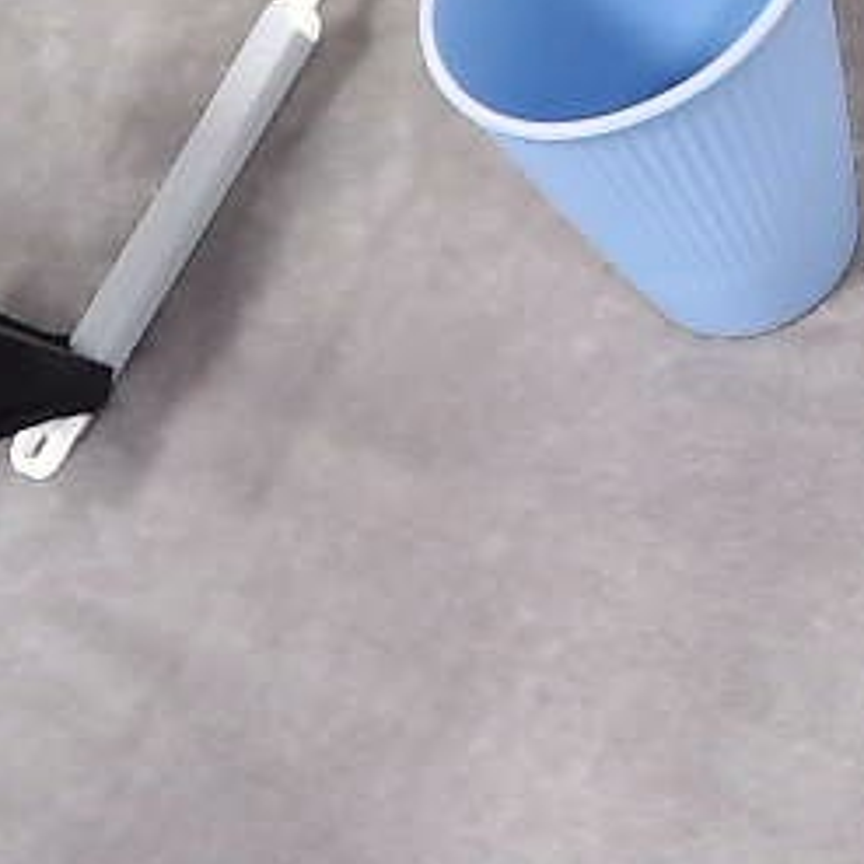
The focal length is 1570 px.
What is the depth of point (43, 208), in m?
0.52
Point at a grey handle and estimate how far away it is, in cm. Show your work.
Pixel: (285, 33)
Endpoints: (91, 359), (303, 4)
Size in the image = √((303 − 91)² + (359 − 4)²) = 413 px
Real size ≈ 12.8 cm
Distance from the camera = focal length × real size ÷ size in the image = 1570 × 12.8 ÷ 413 = 48.7 cm
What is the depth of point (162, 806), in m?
0.42
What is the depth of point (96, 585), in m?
0.46
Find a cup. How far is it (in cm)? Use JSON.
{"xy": [627, 1], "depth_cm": 37.0}
